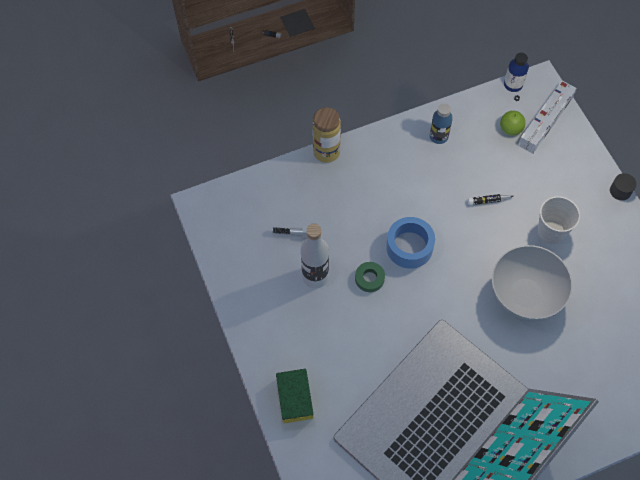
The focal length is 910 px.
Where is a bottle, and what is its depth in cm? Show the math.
Location: (314, 258)
Edges: (301, 255), (328, 255)
Size in pixels = 328 − 301 = 27 px
Real size ≈ 5.7 cm
Depth = focal length × real size / size in pixels = 910 × 5.7 / 27 = 192.1 cm
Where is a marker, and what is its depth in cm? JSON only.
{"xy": [487, 199], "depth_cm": 211.8}
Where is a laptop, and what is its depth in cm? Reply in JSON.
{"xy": [458, 418], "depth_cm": 189.6}
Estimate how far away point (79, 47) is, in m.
3.44
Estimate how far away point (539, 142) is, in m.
2.17
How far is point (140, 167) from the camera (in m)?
3.21
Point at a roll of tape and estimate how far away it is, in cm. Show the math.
Location: (366, 284)
Edges: (355, 277), (384, 277)
Size in pixels = 384 − 355 = 29 px
Real size ≈ 6.4 cm
Depth = focal length × real size / size in pixels = 910 × 6.4 / 29 = 200.8 cm
